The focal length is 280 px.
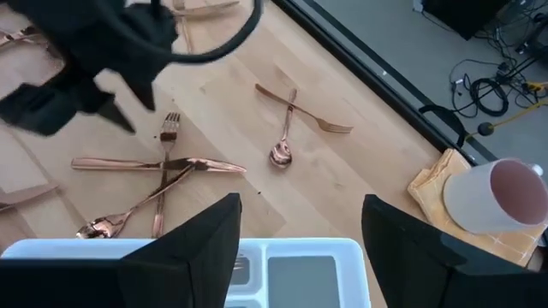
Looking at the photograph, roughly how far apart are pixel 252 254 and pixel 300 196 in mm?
116

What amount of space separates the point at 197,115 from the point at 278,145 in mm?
134

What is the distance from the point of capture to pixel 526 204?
1.261 ft

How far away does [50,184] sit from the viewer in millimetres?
348

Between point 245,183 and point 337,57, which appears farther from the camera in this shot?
point 337,57

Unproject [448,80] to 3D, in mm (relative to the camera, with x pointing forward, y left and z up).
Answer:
(1932, -1218, 525)

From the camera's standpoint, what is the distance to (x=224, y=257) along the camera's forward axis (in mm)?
82

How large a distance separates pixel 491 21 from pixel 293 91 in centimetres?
259.4

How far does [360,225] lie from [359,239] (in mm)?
22

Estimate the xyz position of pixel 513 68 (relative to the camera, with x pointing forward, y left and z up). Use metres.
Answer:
(2.124, -1.844, 0.671)

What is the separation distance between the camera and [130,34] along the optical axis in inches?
8.40

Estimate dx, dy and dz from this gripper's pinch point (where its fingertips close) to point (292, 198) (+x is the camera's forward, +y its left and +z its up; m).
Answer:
(0.299, -0.016, -0.045)

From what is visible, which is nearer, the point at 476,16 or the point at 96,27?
the point at 96,27

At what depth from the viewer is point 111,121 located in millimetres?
281

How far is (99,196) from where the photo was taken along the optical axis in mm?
355

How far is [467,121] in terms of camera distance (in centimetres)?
180.3

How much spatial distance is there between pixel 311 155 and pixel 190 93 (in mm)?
216

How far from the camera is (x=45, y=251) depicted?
0.288 meters

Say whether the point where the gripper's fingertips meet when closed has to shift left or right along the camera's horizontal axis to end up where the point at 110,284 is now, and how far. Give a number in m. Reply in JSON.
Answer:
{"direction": "left", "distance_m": 0.032}

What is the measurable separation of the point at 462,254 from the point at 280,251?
0.314m

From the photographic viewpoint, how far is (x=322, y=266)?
14.66 inches

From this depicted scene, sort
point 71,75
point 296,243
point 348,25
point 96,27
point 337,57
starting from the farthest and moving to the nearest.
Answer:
point 348,25, point 337,57, point 296,243, point 71,75, point 96,27

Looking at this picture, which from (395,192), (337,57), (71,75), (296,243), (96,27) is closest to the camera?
(96,27)

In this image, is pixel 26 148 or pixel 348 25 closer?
pixel 26 148

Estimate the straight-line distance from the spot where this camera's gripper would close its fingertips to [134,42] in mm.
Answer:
192

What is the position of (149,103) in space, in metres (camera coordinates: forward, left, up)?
(0.327, 0.148, 0.062)

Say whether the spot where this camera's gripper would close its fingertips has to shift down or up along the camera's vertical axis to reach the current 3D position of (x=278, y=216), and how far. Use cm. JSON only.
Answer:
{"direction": "down", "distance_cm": 6.8}
